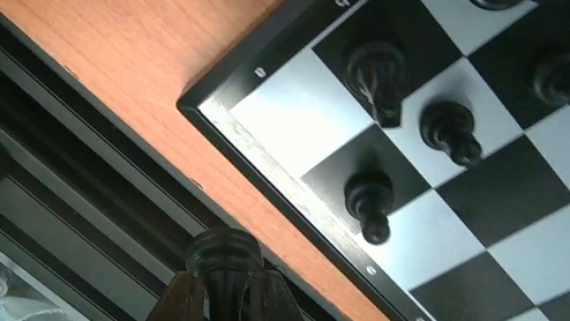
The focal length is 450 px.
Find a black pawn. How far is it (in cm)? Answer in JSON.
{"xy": [368, 189], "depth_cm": 14.7}
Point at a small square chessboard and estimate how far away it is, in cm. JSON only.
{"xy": [479, 19], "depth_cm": 12.5}
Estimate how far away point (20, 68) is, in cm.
19.5
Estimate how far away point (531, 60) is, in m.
0.128
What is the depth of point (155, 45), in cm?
15.9
